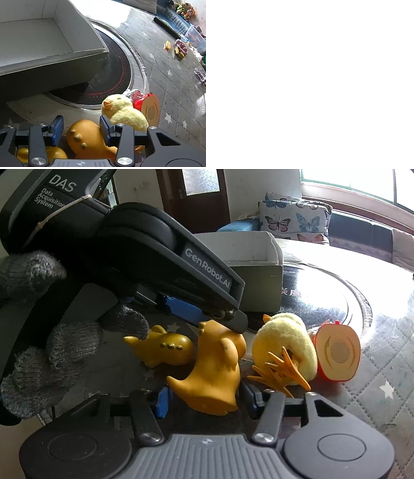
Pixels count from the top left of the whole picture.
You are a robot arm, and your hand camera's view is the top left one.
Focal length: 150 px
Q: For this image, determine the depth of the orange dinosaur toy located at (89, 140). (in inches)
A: Looks like 5.2 inches.
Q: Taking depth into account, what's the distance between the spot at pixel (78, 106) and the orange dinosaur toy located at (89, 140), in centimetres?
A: Around 8.8 centimetres, point to point.
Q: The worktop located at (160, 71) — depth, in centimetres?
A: Close to 37.4 centimetres.
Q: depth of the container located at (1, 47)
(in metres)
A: It's 0.203 metres away.
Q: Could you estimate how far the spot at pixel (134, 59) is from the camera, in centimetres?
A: Around 35.8 centimetres.
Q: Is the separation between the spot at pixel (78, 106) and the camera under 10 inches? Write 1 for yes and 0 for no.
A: 1
